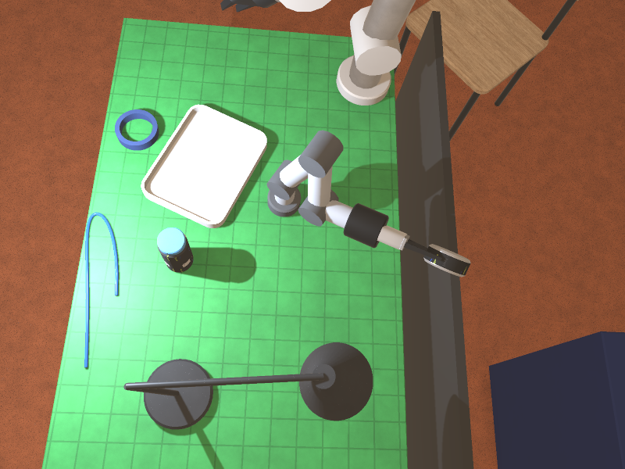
From this vantage point, how far off is the can located at column 448, row 260 (m)?
1.01 meters
How far away from the viewer does the tray located at column 205, row 166 sit (m)?
1.29 meters
what depth is the spot at column 419, row 342 at
Measure in m.
1.34 meters
